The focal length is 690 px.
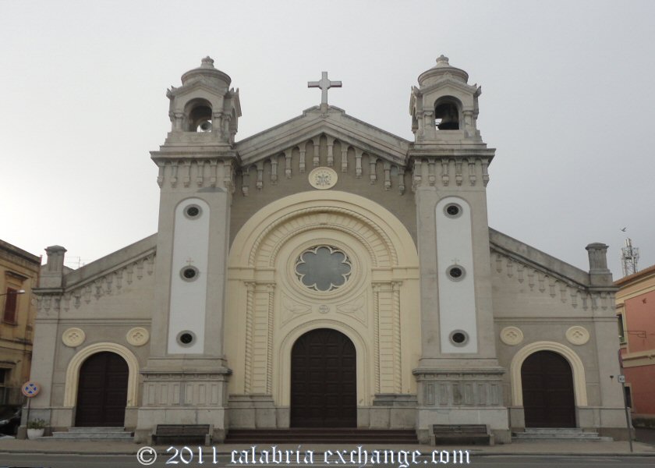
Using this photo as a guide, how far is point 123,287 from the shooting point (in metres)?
25.1

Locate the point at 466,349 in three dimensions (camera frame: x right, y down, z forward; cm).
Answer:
(455, 376, 2264)

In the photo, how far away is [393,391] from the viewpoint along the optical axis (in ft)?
77.0

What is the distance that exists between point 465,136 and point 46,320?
16.3 m

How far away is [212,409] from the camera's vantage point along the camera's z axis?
2197cm

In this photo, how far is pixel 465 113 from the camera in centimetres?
2512

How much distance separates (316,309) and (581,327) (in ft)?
30.8

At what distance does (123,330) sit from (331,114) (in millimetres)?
10910

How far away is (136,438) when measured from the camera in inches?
855

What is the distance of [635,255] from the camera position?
58156mm

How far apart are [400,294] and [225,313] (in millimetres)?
6112

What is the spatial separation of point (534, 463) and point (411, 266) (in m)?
8.78

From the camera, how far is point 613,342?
2428cm

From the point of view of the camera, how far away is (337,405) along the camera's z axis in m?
23.8

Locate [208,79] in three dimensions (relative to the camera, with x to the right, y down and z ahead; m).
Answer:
(-4.43, -5.76, 25.80)

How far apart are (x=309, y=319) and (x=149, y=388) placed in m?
5.87

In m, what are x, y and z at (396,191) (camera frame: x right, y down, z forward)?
(2.52, -1.55, 25.34)

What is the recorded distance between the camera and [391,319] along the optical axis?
2422 centimetres
